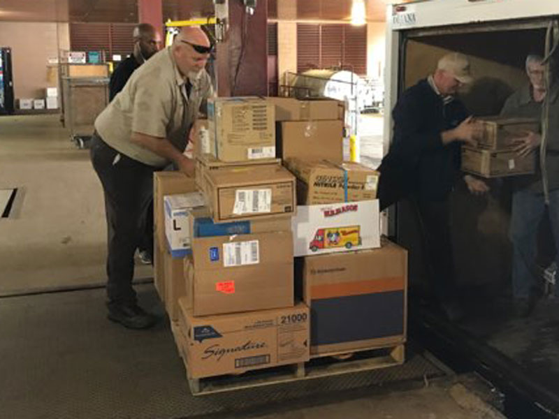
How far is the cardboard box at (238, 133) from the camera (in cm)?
319.1
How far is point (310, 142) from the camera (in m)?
3.42
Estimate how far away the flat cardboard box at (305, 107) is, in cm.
340.6
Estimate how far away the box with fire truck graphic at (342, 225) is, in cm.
325.2
